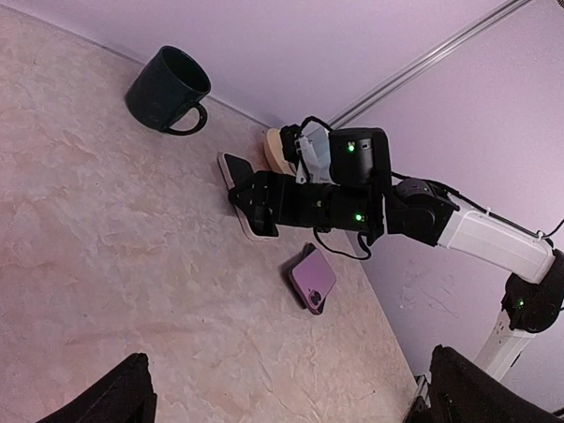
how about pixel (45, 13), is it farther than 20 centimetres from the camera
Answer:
yes
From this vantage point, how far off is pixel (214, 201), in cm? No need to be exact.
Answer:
44
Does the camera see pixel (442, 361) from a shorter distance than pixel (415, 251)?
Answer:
yes
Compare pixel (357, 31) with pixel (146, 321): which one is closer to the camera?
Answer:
pixel (146, 321)
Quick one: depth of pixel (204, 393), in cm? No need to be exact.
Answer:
26
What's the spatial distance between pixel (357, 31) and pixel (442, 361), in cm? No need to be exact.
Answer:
72
